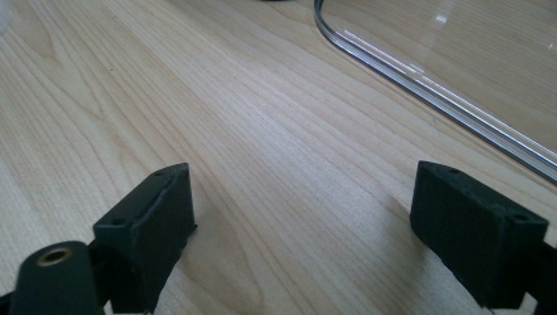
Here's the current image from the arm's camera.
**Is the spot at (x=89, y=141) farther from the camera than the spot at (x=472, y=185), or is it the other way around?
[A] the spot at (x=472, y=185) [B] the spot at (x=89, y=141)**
[B] the spot at (x=89, y=141)

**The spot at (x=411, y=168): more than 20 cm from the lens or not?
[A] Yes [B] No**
[B] No

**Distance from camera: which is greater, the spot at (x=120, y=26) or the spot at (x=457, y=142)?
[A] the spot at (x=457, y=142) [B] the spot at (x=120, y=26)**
[B] the spot at (x=120, y=26)

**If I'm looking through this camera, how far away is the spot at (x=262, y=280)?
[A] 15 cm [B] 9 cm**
[B] 9 cm

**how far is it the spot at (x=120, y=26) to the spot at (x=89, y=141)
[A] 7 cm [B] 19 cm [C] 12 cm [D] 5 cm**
[A] 7 cm

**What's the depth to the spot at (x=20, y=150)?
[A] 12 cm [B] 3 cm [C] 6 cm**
[A] 12 cm

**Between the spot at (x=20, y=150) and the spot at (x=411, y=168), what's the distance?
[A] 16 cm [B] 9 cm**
[A] 16 cm

